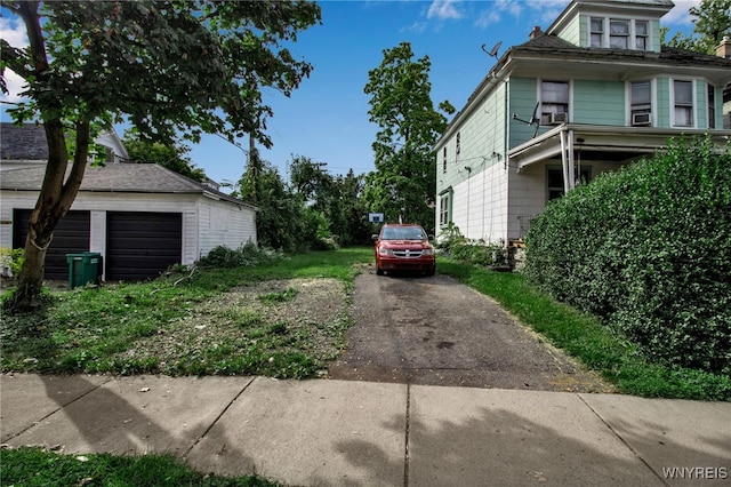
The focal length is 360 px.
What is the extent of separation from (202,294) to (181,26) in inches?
209

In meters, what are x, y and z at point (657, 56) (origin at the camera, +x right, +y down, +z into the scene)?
(9.18, -5.87, 11.21)

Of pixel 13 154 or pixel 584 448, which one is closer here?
pixel 584 448

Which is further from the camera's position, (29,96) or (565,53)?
(565,53)

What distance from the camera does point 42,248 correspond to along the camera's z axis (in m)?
6.14

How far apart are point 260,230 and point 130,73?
15.0 metres

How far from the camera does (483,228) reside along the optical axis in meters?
13.3

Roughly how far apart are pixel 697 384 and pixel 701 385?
0.13 ft

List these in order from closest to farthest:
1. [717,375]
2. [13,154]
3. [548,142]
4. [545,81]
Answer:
1. [717,375]
2. [548,142]
3. [545,81]
4. [13,154]

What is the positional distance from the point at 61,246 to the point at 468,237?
14.5 m

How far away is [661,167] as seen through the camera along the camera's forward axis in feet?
14.1

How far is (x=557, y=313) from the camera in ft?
19.0

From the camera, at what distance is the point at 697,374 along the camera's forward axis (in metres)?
3.60

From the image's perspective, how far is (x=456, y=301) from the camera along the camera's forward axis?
736 cm

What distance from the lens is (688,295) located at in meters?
3.78

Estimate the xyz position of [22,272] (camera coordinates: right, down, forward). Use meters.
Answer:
(-5.93, 0.50, 6.16)

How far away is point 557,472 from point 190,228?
11582 millimetres

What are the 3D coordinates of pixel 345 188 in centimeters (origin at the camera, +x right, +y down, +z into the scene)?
(-195, -541, 3481)

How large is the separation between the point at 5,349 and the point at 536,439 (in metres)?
6.05

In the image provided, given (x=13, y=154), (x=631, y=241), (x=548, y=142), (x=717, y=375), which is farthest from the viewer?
(x=13, y=154)

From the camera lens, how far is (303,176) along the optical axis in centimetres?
3350

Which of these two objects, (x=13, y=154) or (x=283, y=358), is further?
(x=13, y=154)

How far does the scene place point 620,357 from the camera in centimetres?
411
